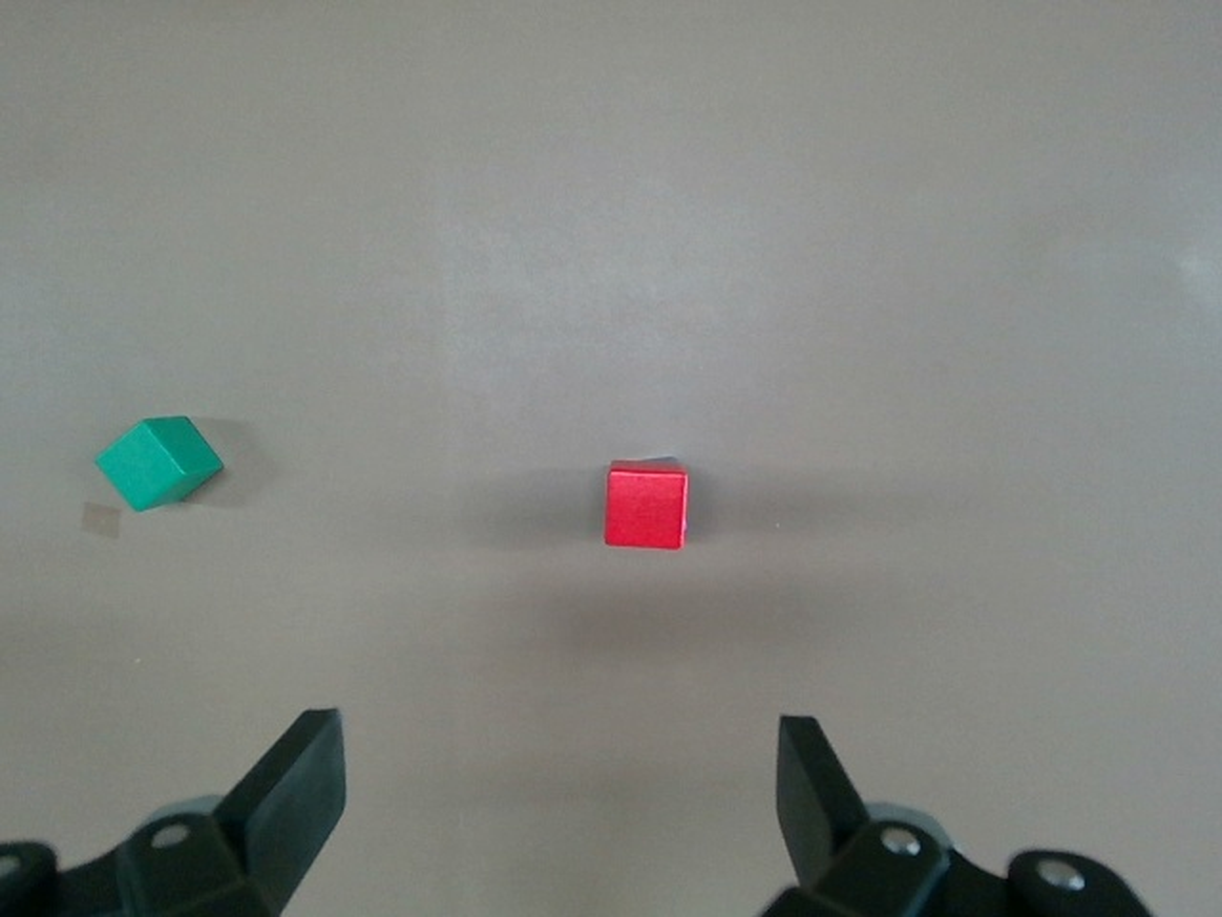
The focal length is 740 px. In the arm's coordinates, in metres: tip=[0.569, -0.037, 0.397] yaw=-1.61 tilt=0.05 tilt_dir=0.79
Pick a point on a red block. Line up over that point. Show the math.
Red block: at (646, 491)
Spot straight below the gripper: (610, 515)
Gap right in the picture ≈ 0.022 m
Gap up in the picture ≈ 0.015 m
Picture right, in the arm's axes = (cos(yaw), sin(yaw)) = (cos(-1.61), sin(-1.61)) = (-0.039, -0.999)
Picture up, in the arm's axes = (-sin(yaw), cos(yaw)) = (0.999, -0.039)
Move = gap right × picture right + gap up × picture up = 0.022 × (-0.039, -0.999) + 0.015 × (0.999, -0.039) = (0.014, -0.023) m
Target = tip + move = (0.569, -0.037) + (0.014, -0.023) = (0.583, -0.060) m
Distance to move = √(0.014² + (-0.023)²) = 0.027 m
Already lined up (within 0.02 m)? 0.027 ≥ 0.02, so no
